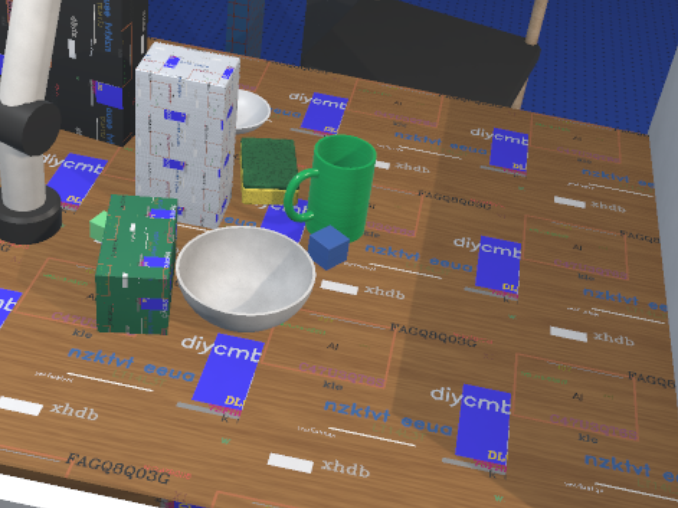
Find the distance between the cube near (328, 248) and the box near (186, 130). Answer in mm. ~191 mm
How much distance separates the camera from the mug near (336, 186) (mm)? Its depth is about 1133 mm.
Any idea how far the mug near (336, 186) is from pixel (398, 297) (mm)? About 134 mm, straight-line.
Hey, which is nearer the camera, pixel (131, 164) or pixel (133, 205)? Pixel (133, 205).
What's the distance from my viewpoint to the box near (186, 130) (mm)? Depth: 1102 mm.
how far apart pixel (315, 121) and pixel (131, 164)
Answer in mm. Just about 253 mm.
